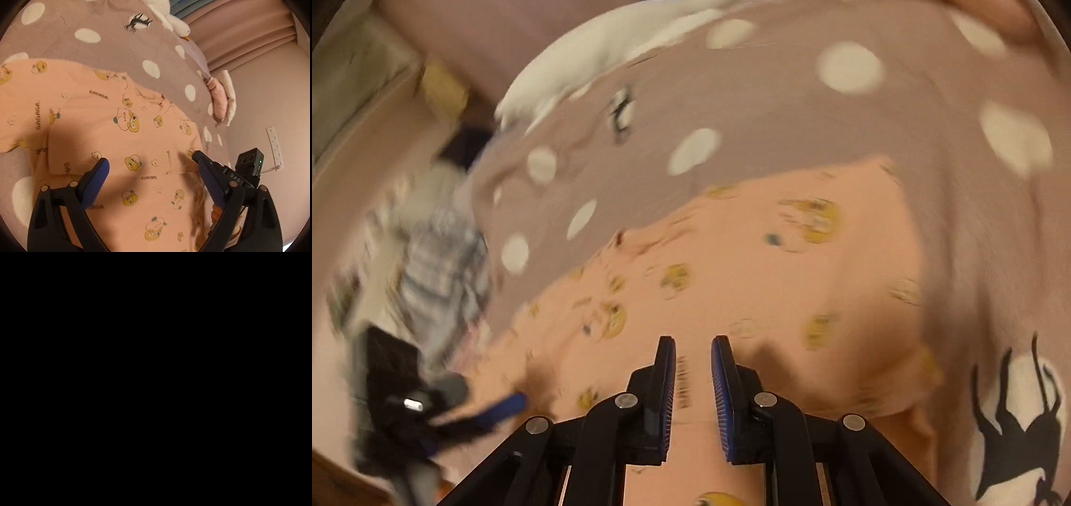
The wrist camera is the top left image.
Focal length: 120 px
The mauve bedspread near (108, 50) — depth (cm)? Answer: 21.1 centimetres
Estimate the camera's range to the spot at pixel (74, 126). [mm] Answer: 113 millimetres
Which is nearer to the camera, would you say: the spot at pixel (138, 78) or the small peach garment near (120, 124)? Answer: the small peach garment near (120, 124)
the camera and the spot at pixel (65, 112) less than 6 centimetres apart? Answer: no
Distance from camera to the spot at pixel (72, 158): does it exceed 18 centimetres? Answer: no
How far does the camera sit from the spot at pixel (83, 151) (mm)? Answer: 114 millimetres
